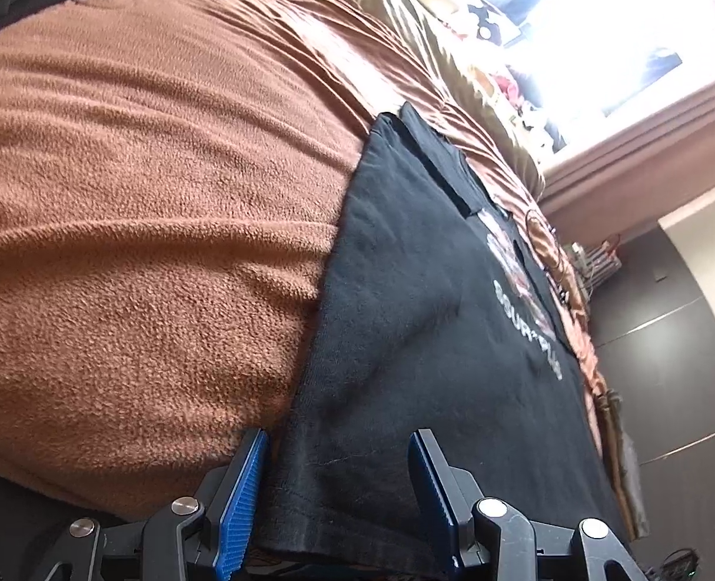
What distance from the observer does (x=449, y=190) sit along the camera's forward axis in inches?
16.18

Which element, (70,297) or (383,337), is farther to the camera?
(383,337)

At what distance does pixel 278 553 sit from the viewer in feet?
0.26

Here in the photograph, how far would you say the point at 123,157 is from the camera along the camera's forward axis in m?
0.11

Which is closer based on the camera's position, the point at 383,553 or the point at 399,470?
the point at 383,553

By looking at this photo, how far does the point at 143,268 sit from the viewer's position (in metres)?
0.10

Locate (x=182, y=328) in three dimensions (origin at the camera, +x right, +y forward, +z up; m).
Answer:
(-0.053, 0.101, -0.010)

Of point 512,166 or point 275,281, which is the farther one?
point 512,166

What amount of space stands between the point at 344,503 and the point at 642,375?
1.92 meters

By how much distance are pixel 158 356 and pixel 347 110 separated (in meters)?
0.29

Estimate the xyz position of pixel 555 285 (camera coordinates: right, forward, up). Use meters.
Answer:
(0.523, 0.862, 0.028)

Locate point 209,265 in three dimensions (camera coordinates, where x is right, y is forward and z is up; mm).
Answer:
(-53, 123, 10)

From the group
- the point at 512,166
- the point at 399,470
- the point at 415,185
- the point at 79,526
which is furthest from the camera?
the point at 512,166

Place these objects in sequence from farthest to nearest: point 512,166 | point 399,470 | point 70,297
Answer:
point 512,166
point 399,470
point 70,297

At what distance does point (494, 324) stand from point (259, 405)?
9.41 inches

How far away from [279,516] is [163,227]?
94mm

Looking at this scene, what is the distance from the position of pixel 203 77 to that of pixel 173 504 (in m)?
0.23

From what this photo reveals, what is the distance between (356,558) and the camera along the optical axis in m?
0.10

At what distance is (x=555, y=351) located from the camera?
455mm

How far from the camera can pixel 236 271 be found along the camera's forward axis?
0.13 m

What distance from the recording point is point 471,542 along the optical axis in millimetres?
62

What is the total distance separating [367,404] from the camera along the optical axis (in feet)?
0.44

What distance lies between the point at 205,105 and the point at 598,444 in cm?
80.4
